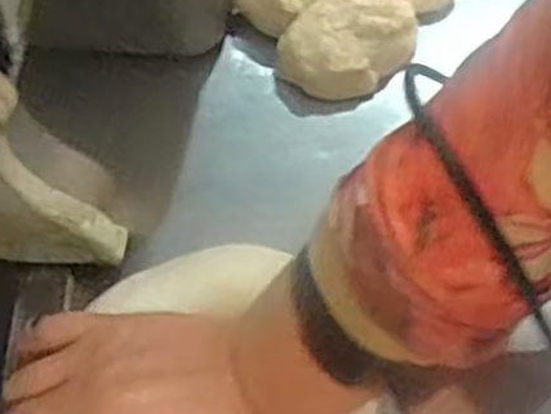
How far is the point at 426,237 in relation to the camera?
11.51 inches

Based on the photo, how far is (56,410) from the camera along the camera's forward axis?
1.184 feet

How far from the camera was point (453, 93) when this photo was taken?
0.290 m

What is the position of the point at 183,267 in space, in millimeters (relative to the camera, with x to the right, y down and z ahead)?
(-44, 29, 436)

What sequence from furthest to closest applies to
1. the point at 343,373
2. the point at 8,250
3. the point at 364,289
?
the point at 8,250
the point at 343,373
the point at 364,289

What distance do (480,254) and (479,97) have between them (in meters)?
0.052

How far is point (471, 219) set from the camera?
28.4cm

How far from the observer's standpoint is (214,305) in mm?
419

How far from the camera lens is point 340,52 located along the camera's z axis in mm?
529

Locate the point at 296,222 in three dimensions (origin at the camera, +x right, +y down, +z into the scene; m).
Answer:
(0.013, 0.009, 0.534)

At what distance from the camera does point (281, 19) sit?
1.807 ft

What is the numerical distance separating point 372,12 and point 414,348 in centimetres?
27.5

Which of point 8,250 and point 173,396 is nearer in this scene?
point 173,396

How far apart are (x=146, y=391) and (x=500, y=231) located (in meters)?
0.159

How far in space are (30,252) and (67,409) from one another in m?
0.151

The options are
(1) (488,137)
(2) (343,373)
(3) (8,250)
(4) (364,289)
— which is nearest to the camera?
(1) (488,137)

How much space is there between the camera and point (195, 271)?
433 millimetres

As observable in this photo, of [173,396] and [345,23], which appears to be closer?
[173,396]

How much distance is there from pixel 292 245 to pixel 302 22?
0.449 feet

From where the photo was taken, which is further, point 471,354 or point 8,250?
point 8,250

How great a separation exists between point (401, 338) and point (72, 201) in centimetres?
21.1

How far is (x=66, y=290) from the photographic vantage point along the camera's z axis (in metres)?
0.510

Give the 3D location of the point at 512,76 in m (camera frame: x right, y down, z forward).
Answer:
(0.072, -0.040, 0.262)
